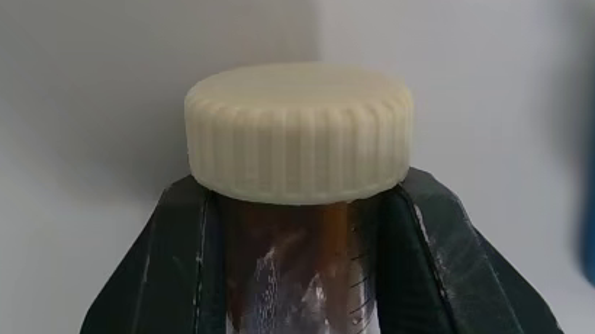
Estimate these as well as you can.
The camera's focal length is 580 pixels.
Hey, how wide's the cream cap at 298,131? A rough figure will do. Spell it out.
Thirty-two millimetres

